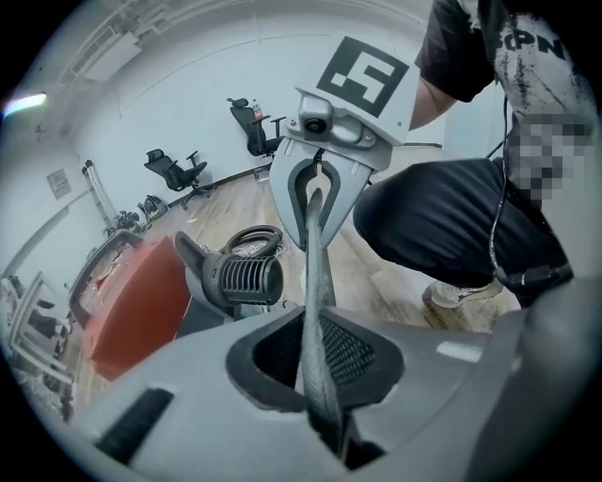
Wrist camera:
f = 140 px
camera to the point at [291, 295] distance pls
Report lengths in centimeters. Roughly 51.8 cm.
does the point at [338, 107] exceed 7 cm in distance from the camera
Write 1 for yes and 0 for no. 1
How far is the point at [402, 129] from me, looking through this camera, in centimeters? Roughly 8.2 cm.
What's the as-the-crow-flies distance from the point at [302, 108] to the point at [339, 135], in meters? Roughly 0.038 m.
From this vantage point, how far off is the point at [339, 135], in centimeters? Roughly 10.6 cm.
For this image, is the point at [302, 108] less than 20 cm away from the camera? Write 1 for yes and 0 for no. 1
